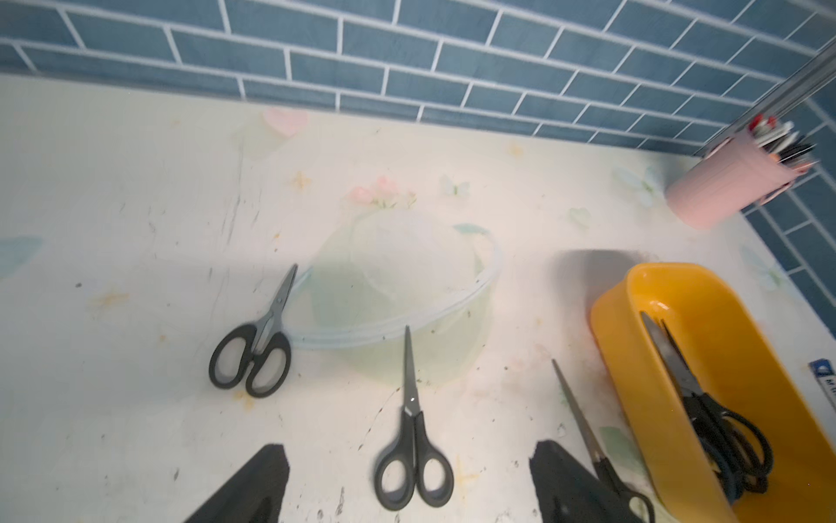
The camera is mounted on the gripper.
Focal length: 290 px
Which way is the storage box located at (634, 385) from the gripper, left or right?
right
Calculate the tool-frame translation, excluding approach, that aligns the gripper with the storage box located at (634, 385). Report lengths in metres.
right 0.220 meters and down 0.128 meters
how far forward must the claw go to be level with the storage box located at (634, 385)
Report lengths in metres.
around 0.148 meters
